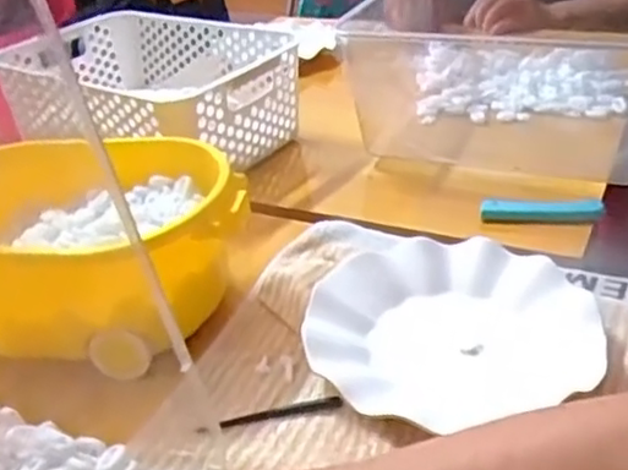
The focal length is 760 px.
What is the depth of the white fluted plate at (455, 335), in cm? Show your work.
Opposite edges: (302, 335), (606, 337)
Physical span ~ 20.1 cm
Apparent span = sqrt((606 - 302)**2 + (337 - 335)**2) = 304 px
Depth = focal length * physical span / apparent span = 760 * 20.1 / 304 = 50.3 cm
